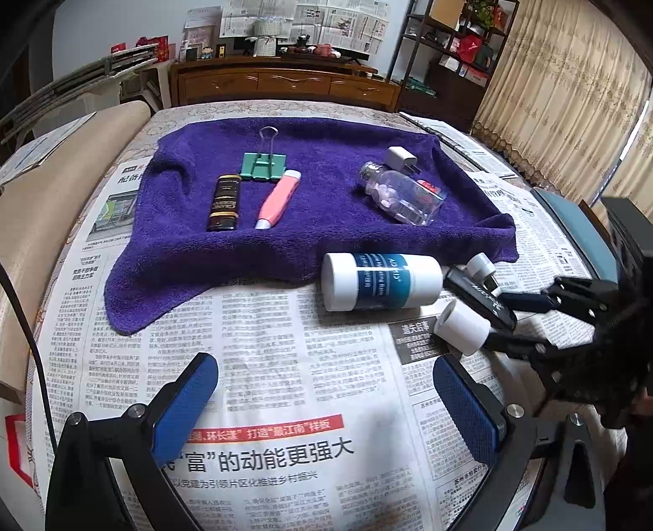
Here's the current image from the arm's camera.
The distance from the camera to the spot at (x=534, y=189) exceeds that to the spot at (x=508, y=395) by 58.5 cm.
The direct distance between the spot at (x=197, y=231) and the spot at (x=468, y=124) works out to 304.8 cm.
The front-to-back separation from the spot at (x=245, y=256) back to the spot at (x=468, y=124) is 207.9 cm.
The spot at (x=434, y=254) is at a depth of 19.3 cm.
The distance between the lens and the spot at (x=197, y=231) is 17.2 cm.
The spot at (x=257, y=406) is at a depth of 11.9 cm.
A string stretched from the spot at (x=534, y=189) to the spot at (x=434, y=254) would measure 93.6 cm.
